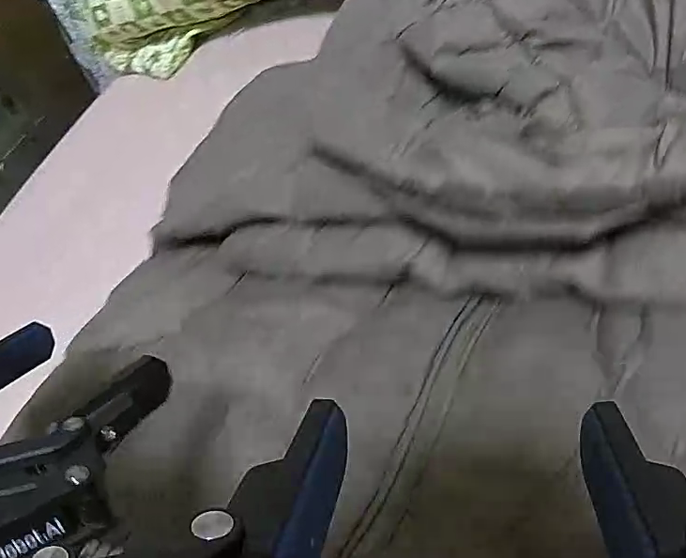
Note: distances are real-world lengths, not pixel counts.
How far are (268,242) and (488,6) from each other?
0.165 meters

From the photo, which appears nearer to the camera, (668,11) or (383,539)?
(383,539)

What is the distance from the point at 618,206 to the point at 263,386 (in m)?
0.170

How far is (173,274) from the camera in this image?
350 millimetres

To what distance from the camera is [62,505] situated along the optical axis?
0.136 meters

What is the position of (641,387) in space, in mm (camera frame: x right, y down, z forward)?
(102, 39, 179)

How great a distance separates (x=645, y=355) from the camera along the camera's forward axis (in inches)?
7.35

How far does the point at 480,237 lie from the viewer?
234 mm

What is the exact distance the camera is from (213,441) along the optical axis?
0.247 metres

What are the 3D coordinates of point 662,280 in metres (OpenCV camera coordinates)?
(0.121, 0.001, 0.196)

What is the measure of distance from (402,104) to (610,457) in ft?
0.684

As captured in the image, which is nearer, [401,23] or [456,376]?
[456,376]

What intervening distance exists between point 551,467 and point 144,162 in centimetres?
53.3

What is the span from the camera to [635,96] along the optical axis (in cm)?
20.3

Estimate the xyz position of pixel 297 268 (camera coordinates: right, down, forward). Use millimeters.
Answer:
(-23, -5, 292)

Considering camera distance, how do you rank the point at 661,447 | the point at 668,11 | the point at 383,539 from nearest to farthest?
1. the point at 661,447
2. the point at 383,539
3. the point at 668,11

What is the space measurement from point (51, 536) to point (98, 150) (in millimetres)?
656

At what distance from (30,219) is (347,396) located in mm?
599

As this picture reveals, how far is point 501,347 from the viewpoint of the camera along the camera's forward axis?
0.221 meters

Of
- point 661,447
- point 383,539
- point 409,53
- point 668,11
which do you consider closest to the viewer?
point 661,447

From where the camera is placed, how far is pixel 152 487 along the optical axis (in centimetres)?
24.2

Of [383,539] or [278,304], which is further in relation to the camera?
[278,304]

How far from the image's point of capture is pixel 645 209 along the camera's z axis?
0.198m
